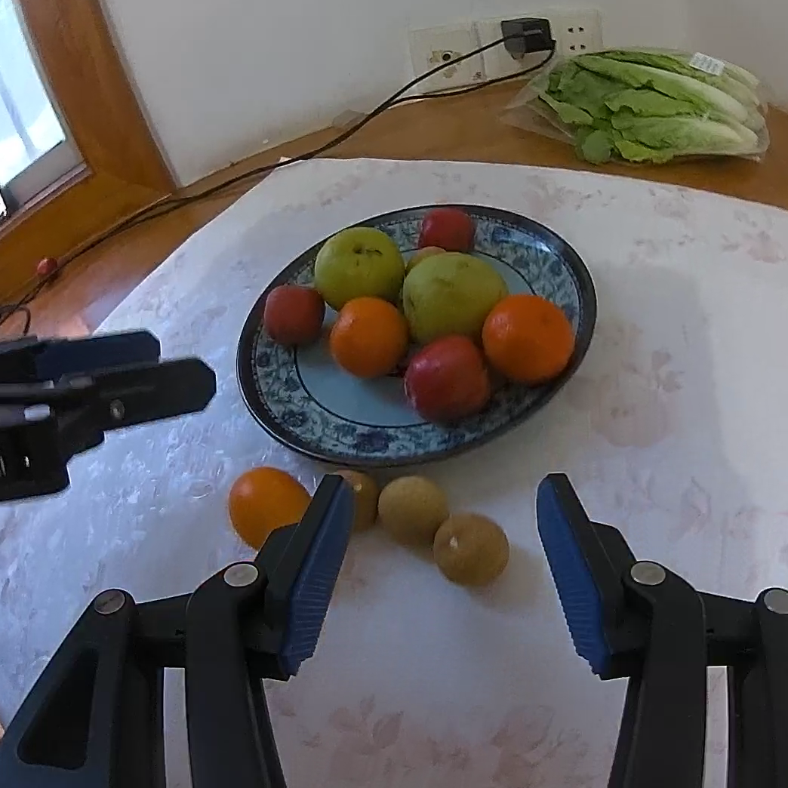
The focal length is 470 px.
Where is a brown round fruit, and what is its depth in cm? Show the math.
Pixel: (469, 545)
Opposite edges: (433, 549), (509, 549)
Size in the image = 509 - 433 = 76 px
Real size: about 2.4 cm
Depth = focal length * real size / size in the image = 470 * 2.4 / 76 = 14.8 cm
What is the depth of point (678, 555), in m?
0.139
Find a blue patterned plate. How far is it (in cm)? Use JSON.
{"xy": [315, 408], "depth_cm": 20.1}
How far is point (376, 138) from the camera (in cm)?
44.2
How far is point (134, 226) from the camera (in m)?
0.446
